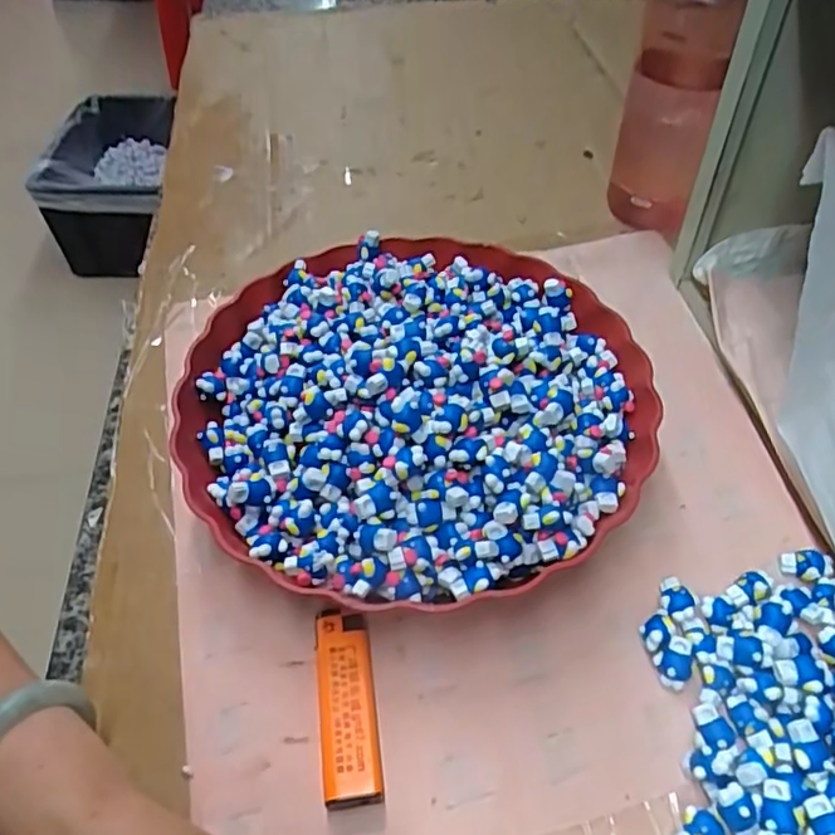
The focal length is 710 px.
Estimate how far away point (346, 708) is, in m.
0.30
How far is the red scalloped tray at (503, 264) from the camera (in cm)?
37.6
